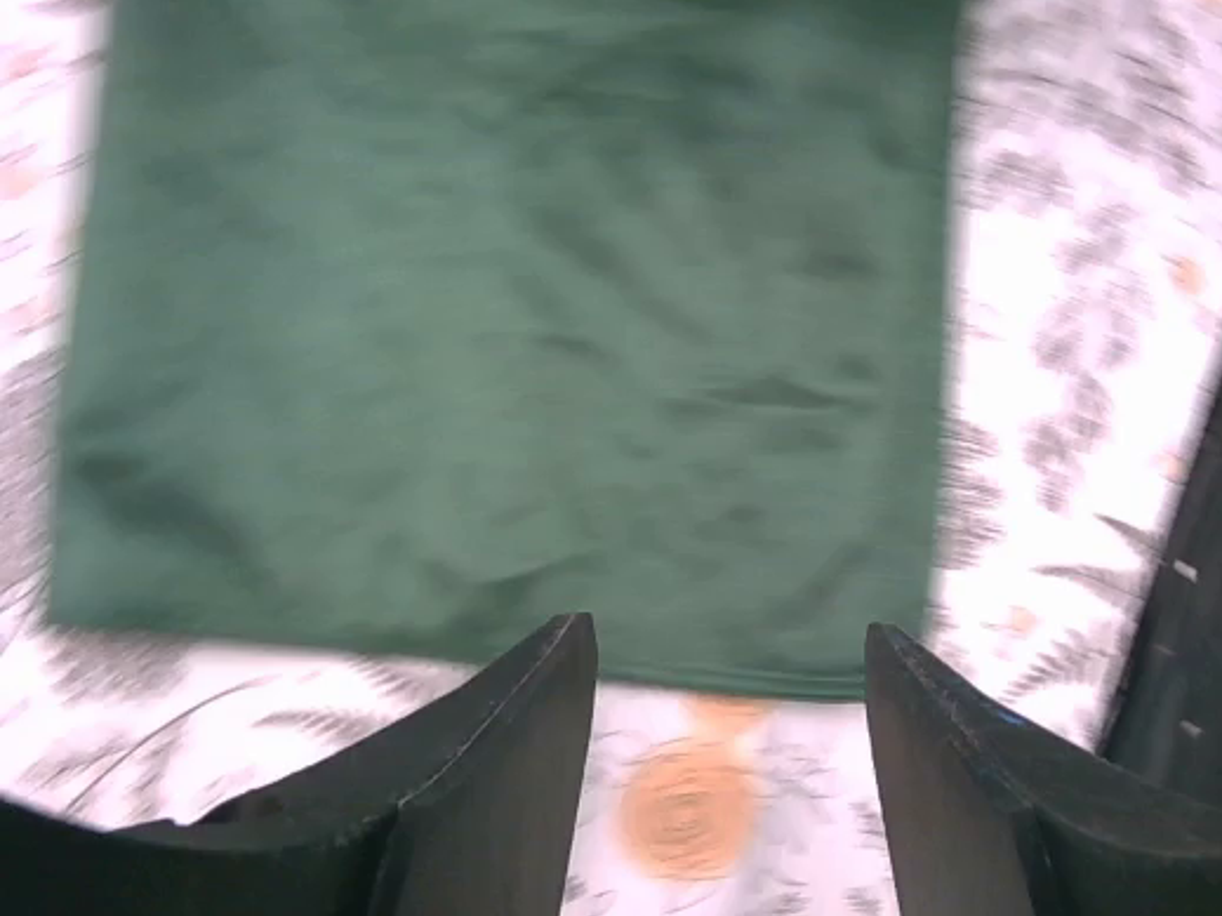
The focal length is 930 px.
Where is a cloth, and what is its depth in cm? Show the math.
Pixel: (514, 286)
Edge pixels: (81, 284), (942, 330)
Span in pixels = sqrt((942 - 81)^2 + (330 - 284)^2) = 862 px
True span: about 24.3 cm
Depth = focal length * true span / span in pixels = 930 * 24.3 / 862 = 26.2 cm
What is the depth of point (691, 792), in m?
0.267
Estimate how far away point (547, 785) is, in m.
0.118
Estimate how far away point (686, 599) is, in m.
0.268
